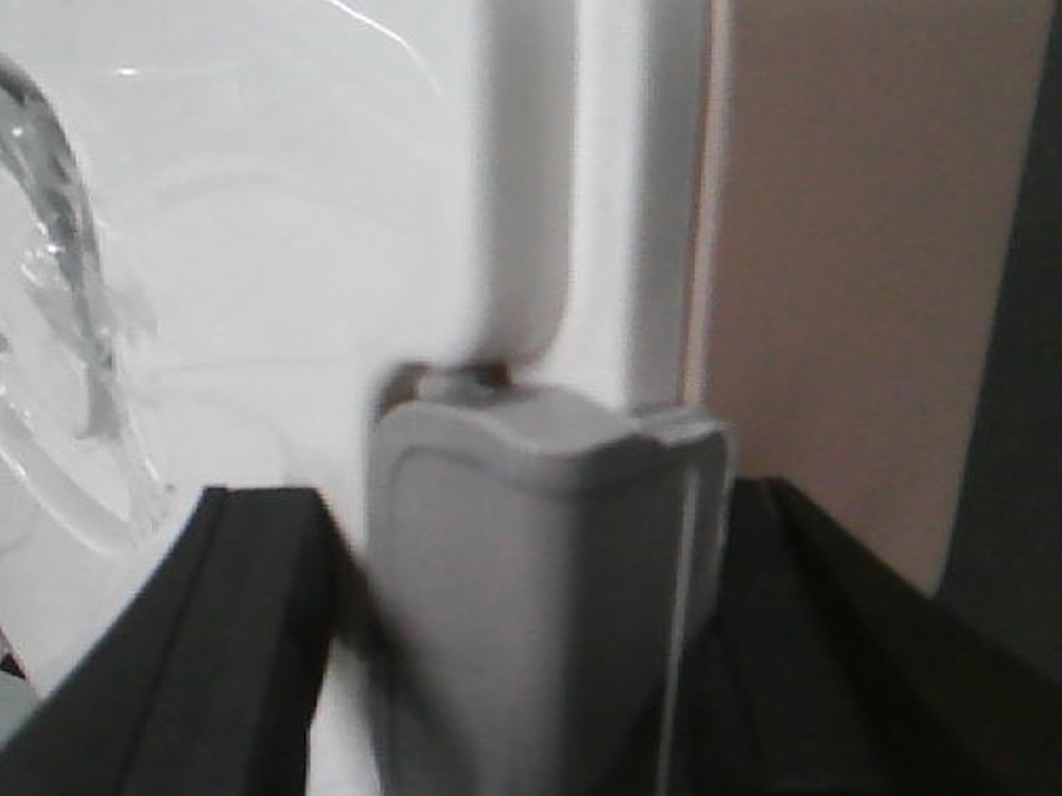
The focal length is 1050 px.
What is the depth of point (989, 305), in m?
0.12
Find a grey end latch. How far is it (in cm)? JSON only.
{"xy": [547, 524], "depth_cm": 8.2}
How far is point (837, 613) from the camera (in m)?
0.09
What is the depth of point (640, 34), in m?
0.08
